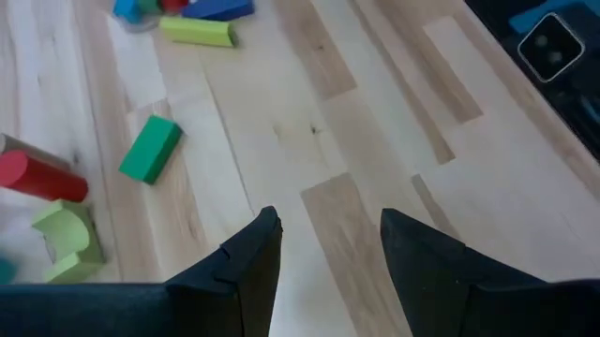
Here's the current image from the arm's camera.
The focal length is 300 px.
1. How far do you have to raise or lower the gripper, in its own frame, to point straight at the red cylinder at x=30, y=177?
2.7 centimetres down
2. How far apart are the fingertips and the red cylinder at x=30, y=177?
25.0 centimetres
